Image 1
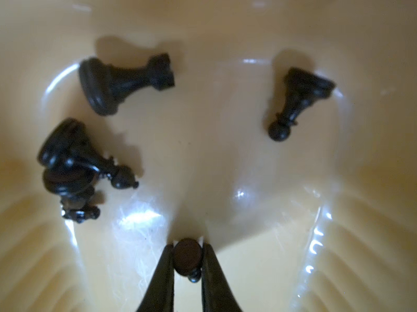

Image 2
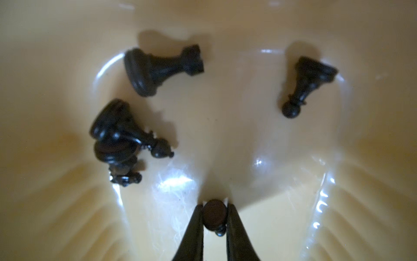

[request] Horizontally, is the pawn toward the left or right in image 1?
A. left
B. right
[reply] B
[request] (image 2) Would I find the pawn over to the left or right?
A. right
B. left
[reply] A
